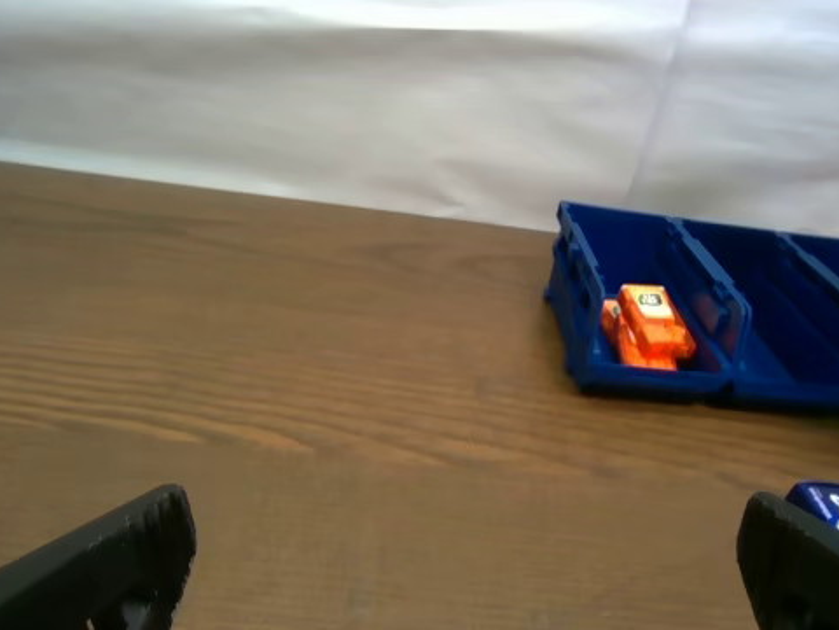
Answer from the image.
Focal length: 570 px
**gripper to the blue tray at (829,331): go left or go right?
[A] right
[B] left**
[A]

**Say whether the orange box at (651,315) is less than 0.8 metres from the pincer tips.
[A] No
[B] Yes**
[B]

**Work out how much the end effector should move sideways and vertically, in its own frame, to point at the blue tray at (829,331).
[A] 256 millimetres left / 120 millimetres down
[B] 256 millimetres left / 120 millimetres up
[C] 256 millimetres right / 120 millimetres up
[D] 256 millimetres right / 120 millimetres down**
[D]

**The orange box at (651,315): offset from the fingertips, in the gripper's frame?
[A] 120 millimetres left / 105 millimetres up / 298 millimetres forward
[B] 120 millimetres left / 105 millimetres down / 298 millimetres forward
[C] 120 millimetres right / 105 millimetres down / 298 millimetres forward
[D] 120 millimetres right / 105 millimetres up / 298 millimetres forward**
[C]

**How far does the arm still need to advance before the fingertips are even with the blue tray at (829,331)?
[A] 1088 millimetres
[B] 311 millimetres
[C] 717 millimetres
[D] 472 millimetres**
[B]

